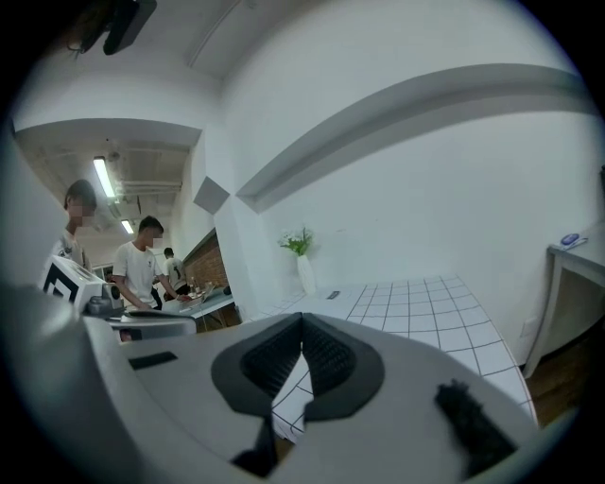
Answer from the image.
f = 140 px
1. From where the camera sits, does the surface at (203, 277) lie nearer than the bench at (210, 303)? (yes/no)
No
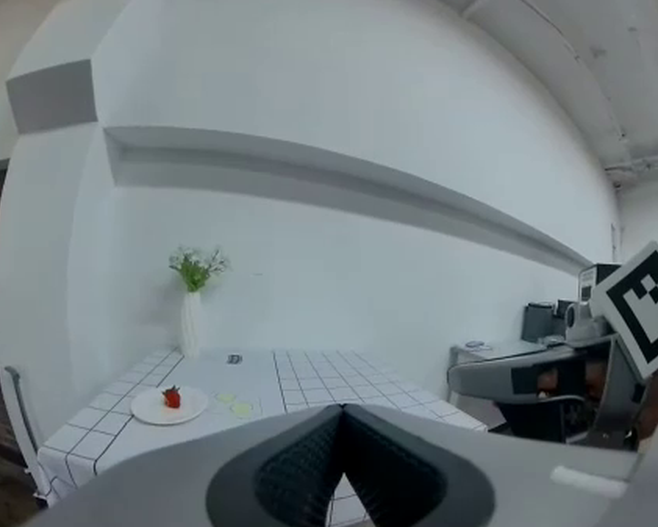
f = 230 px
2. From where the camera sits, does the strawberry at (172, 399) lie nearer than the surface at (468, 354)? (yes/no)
Yes
